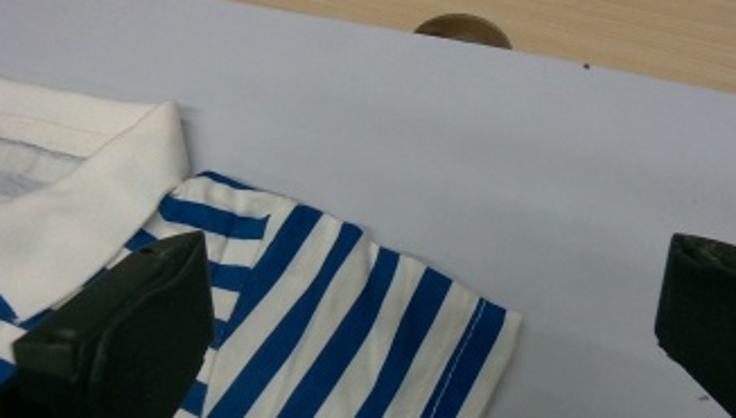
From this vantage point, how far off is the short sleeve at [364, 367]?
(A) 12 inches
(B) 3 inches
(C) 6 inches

C

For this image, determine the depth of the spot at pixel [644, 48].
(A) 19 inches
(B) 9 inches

B

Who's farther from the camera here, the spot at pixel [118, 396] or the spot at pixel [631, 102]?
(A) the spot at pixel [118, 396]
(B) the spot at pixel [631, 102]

B

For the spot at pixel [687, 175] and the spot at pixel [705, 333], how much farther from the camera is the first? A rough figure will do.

3 inches

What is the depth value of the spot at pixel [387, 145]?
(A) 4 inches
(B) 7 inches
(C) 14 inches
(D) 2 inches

B

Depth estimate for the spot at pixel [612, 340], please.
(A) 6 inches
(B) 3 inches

A

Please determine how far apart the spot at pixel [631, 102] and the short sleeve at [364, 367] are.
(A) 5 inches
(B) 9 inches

A

